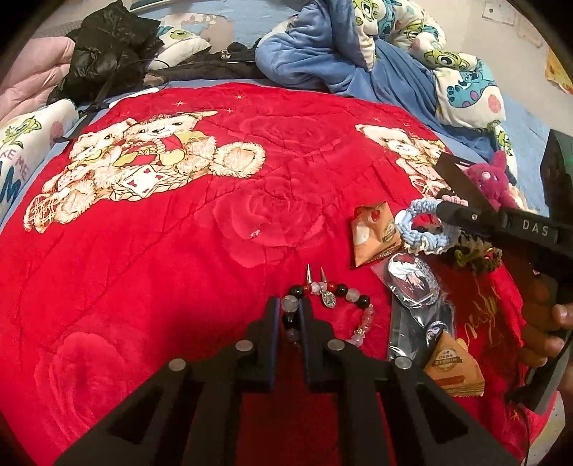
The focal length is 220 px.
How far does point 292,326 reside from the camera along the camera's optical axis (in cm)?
11.8

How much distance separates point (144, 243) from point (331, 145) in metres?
0.278

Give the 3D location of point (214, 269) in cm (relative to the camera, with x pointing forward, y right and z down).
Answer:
(14.2, -4.9, 1.7)

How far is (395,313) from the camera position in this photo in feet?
0.458

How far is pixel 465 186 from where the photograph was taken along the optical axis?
0.872 ft

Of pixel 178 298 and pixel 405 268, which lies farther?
pixel 405 268

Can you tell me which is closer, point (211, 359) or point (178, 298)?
point (211, 359)

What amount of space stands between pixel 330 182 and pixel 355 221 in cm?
7.7

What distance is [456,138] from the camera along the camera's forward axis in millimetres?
618

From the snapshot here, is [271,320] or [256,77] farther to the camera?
[256,77]

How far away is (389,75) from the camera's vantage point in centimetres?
55.8

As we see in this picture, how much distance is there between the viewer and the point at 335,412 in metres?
0.096

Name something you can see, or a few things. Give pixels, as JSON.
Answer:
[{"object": "black-and-clear beaded bracelet", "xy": [324, 304]}]

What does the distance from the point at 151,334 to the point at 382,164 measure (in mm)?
334

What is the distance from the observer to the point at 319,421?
9.2 cm

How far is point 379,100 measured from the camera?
0.584 metres

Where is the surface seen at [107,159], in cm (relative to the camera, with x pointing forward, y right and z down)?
(20.3, -24.1, -11.4)

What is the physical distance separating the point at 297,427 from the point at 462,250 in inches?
8.47
